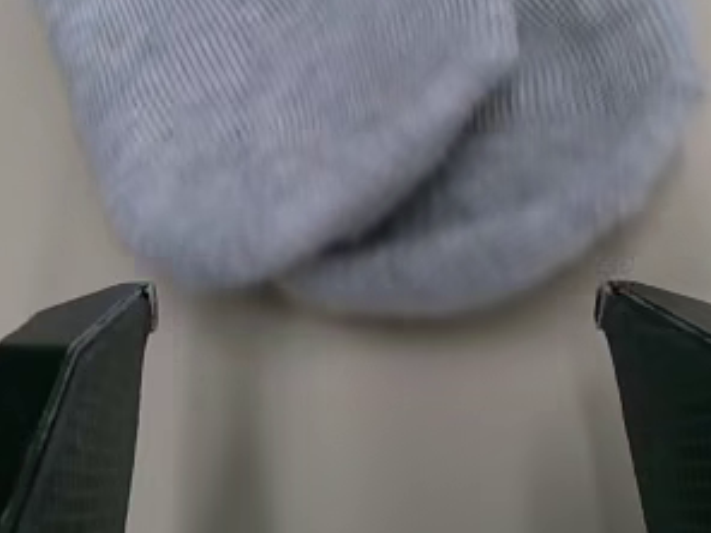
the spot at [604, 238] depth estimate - 12.6 cm
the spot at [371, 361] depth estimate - 13.6 cm
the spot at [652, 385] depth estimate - 10.0 cm
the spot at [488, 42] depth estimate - 11.9 cm
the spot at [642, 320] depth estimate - 10.4 cm
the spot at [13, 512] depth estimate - 6.2 cm
